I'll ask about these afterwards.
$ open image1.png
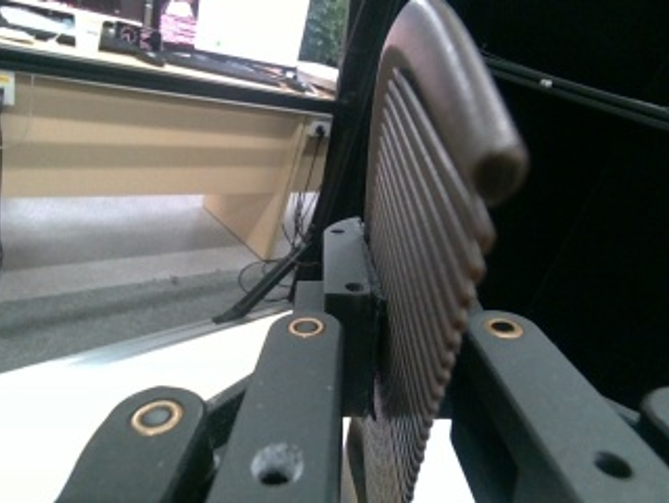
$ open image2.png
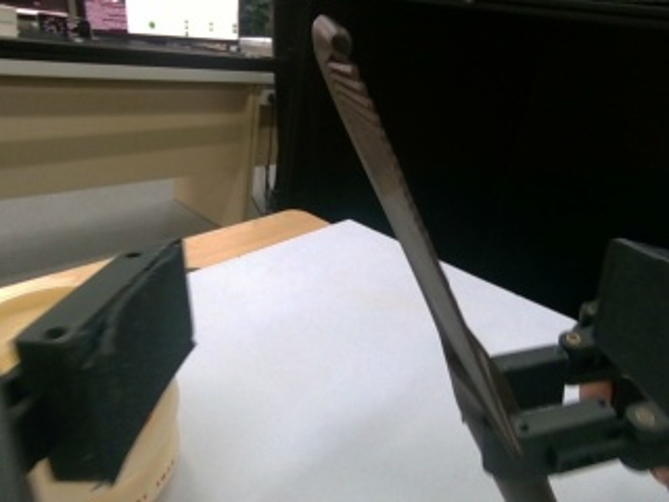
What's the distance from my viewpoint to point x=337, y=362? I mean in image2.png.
Point x=337, y=362 sits about 1.2 ft away.
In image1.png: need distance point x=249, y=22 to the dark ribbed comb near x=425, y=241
I get 6.5 ft.
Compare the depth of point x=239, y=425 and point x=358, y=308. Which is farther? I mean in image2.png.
My answer is point x=358, y=308.
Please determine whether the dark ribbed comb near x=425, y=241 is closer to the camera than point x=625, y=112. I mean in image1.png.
Yes.
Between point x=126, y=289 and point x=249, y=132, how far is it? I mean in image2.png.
Straight line: 6.2 ft.
